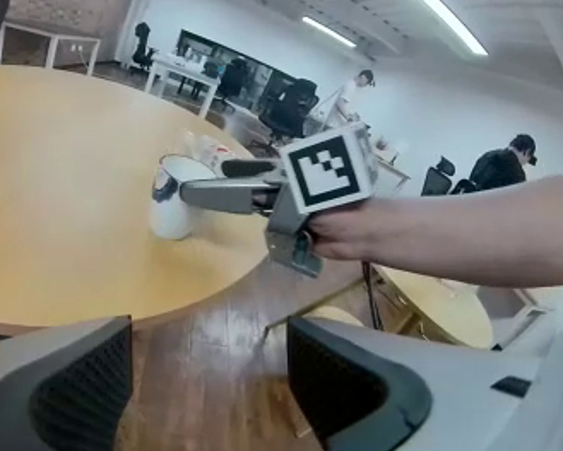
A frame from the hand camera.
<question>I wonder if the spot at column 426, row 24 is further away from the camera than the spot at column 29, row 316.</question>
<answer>Yes</answer>
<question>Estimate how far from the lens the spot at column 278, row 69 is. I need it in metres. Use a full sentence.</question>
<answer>The range from the camera to the spot at column 278, row 69 is 5.07 metres.</answer>
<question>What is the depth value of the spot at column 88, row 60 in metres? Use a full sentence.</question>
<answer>The depth of the spot at column 88, row 60 is 3.29 metres.</answer>
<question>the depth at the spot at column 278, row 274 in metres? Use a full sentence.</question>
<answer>Along the camera's viewing axis, the spot at column 278, row 274 is 1.64 metres out.</answer>
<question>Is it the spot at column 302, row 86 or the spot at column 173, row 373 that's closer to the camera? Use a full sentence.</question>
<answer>For the spot at column 302, row 86 versus the spot at column 173, row 373, closer to the camera is the spot at column 173, row 373.</answer>
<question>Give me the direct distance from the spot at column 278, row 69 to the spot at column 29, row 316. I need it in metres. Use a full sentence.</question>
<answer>The distance from the spot at column 278, row 69 to the spot at column 29, row 316 is 6.03 metres.</answer>
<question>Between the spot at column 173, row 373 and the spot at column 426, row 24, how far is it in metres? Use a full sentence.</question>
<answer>The real-world distance between the spot at column 426, row 24 and the spot at column 173, row 373 is approximately 5.08 metres.</answer>
